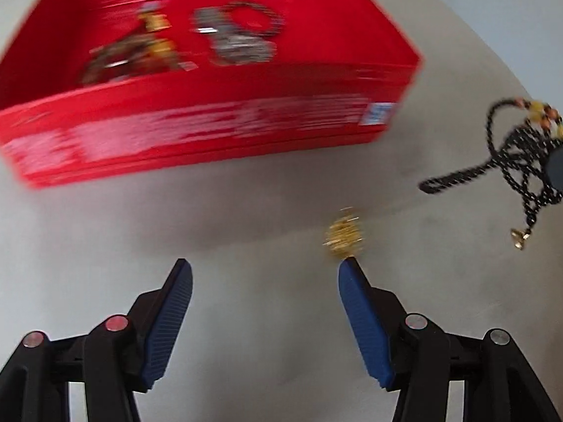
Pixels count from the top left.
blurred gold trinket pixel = x=345, y=234
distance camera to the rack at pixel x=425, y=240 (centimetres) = Rack not visible
